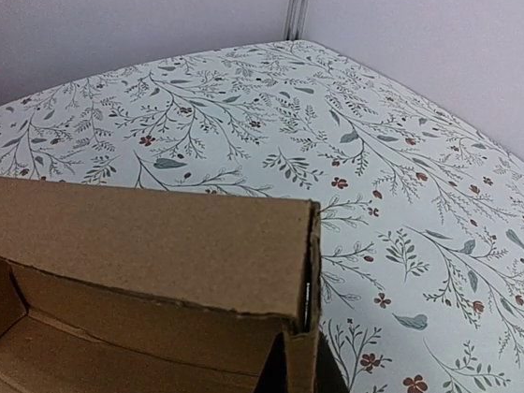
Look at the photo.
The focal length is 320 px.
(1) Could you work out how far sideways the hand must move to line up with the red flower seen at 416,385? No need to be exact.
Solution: 0.08 m to the right
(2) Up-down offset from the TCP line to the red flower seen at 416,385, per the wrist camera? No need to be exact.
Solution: 0.10 m down
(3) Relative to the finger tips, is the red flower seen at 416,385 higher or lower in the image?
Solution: lower
